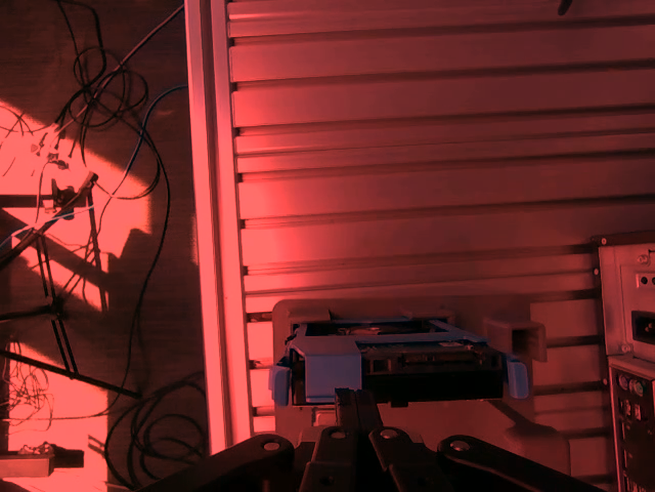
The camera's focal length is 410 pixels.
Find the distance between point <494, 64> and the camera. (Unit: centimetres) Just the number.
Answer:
35.4
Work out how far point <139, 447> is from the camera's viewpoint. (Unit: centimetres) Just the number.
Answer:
117.2
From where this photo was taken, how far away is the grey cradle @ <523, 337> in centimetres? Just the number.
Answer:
32.0
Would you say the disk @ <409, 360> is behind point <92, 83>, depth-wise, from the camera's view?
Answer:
no
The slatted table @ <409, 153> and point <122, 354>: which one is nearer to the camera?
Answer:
slatted table @ <409, 153>
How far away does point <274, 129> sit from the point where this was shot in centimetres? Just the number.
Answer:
35.1
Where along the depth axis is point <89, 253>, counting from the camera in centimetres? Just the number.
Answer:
118.0
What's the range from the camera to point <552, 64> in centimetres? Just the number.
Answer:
35.5
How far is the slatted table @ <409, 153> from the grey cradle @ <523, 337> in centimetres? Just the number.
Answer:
17.8
